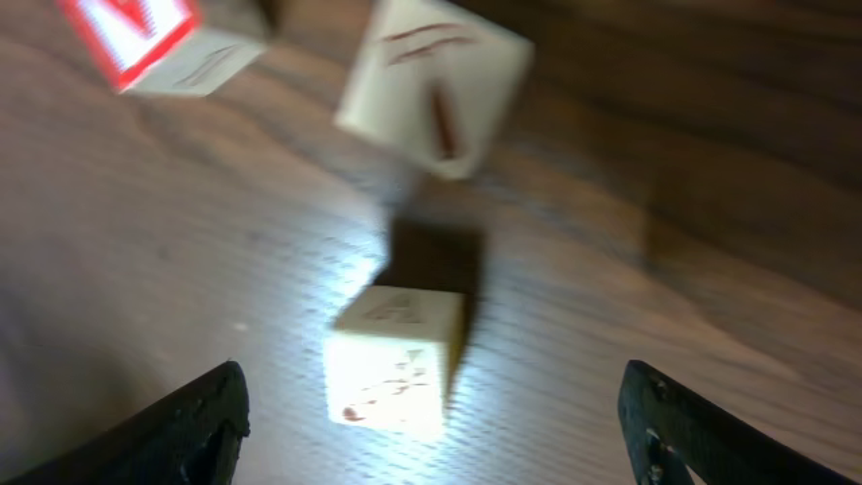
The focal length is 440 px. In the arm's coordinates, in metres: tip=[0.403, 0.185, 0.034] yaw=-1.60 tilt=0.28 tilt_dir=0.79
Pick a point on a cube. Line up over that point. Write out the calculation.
Cube: pixel (393, 342)
Where the gripper would land: (438, 366)
Offset right in the image ≈ -0.012 m
Offset up in the image ≈ 0.006 m
Image right, in the arm's axes = (cos(yaw), sin(yaw)) = (cos(-1.60), sin(-1.60)) = (-0.029, -1.000)
Image up, in the arm's axes = (-sin(yaw), cos(yaw)) = (1.000, -0.029)
Move = offset right * image right + offset up * image up = -0.012 * (-0.029, -1.000) + 0.006 * (1.000, -0.029) = (0.006, 0.012) m
Goal = tip + move = (0.403, 0.185) + (0.006, 0.012) = (0.409, 0.197) m
Distance to move = sqrt(0.006^2 + 0.012^2) = 0.013 m
Lined up to begin with (within 0.02 m)? 0.013 < 0.02, so yes
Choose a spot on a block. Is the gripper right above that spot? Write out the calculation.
Block: pixel (441, 61)
Where the gripper would land: (438, 366)
Offset right in the image ≈ 0.000 m
Offset up in the image ≈ 0.071 m
Image right, in the arm's axes = (cos(yaw), sin(yaw)) = (cos(-1.60), sin(-1.60)) = (-0.029, -1.000)
Image up, in the arm's axes = (-sin(yaw), cos(yaw)) = (1.000, -0.029)
Move = offset right * image right + offset up * image up = 0.000 * (-0.029, -1.000) + 0.071 * (1.000, -0.029) = (0.071, -0.002) m
Goal = tip + move = (0.403, 0.185) + (0.071, -0.002) = (0.474, 0.183) m
Distance to move = sqrt(0.071^2 + (-0.002)^2) = 0.071 m
Lined up (within 0.02 m)? 0.071 >= 0.02, so no
